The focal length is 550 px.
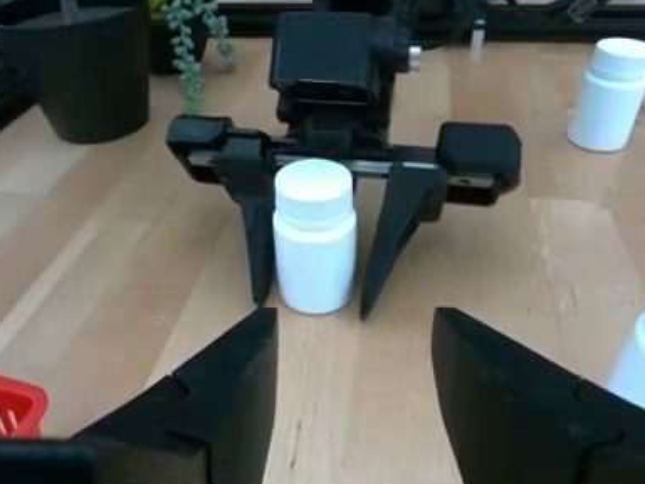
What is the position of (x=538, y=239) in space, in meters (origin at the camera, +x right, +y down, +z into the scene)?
(0.123, -0.001, 0.320)

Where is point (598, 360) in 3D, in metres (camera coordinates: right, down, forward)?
(0.123, 0.053, 0.249)

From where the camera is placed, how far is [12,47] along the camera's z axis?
369mm

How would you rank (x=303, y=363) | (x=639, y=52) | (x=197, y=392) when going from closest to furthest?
(x=197, y=392)
(x=303, y=363)
(x=639, y=52)

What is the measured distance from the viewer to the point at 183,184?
0.374m

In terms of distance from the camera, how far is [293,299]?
0.895 ft

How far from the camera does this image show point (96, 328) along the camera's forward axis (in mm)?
267

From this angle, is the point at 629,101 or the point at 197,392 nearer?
the point at 197,392

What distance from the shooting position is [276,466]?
20.9 centimetres

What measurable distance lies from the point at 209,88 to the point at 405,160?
28.8cm

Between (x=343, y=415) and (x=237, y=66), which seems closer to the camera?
(x=343, y=415)

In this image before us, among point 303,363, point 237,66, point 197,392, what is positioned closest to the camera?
point 197,392

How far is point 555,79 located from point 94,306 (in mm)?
434

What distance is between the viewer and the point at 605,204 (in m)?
0.346

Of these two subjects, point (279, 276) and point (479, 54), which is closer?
point (279, 276)

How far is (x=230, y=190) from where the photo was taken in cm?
28.9

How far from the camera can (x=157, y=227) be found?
0.335 metres

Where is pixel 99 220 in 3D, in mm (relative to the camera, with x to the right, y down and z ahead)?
(-143, -14, 341)

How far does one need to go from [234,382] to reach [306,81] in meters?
0.195

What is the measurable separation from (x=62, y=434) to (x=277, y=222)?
0.421 feet

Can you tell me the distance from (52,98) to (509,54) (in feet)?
1.399

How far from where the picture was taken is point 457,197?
316 mm

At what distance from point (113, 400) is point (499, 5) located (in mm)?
557
